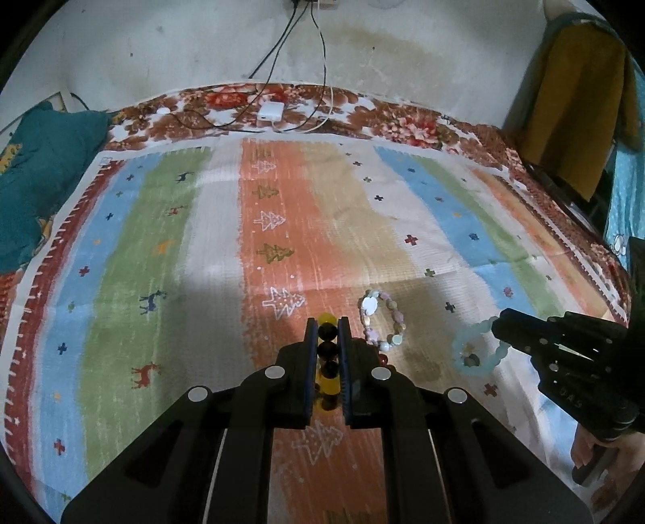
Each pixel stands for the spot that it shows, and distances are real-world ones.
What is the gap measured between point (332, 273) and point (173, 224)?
225mm

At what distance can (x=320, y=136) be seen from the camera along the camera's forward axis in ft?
1.824

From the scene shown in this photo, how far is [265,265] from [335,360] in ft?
0.604

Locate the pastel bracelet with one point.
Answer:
(381, 321)

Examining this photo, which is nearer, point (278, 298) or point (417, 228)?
point (278, 298)

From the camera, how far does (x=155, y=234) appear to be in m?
0.270

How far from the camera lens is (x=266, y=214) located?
1.092ft

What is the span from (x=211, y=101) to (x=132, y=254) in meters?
0.626

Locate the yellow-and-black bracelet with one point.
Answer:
[327, 351]

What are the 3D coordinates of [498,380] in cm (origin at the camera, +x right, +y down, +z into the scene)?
(19.7, 13.1, 21.2)

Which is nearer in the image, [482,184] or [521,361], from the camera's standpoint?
[521,361]

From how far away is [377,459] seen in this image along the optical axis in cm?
15.4

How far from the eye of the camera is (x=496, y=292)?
306 mm

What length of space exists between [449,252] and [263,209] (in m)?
0.282

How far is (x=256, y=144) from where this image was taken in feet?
1.542

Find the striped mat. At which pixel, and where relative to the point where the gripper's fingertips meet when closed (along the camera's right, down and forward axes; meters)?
(161,226), offset (-0.225, -0.089, 0.151)

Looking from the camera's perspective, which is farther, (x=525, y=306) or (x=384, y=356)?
(x=525, y=306)

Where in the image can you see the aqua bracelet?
(474, 351)

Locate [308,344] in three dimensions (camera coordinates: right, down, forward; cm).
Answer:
(-0.7, 3.1, 9.5)

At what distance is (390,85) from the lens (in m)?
0.753

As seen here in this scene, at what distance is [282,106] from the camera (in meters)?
0.643
